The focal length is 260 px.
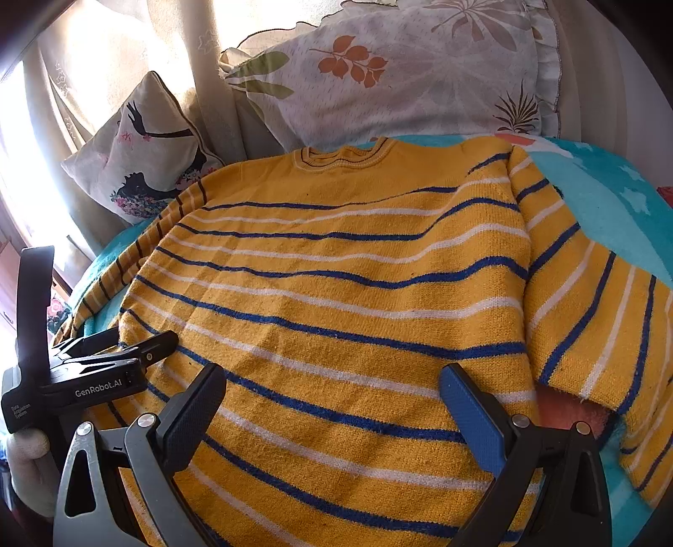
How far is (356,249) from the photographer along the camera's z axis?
17.8 centimetres

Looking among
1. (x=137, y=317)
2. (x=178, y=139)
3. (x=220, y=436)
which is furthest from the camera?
(x=178, y=139)

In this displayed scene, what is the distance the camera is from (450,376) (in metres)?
0.095

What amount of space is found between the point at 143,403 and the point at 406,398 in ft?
0.585

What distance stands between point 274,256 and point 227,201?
0.137m

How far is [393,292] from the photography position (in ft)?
0.477

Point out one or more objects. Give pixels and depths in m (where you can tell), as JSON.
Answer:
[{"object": "collar", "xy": [342, 158], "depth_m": 0.278}, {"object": "leaf-print pillow", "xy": [420, 72]}]

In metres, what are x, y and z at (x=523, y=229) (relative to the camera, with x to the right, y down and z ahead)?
(0.106, -0.033, 0.112)

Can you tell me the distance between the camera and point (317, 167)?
0.294 meters

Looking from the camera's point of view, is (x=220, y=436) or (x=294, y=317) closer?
(x=220, y=436)

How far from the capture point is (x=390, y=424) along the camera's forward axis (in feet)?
0.329

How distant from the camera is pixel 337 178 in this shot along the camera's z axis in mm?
235

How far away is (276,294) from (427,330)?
99 mm

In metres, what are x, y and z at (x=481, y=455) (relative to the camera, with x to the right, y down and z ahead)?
(0.051, 0.057, 0.063)

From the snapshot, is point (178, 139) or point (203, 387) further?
point (178, 139)

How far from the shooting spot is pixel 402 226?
0.173 metres

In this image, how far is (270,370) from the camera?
0.135m
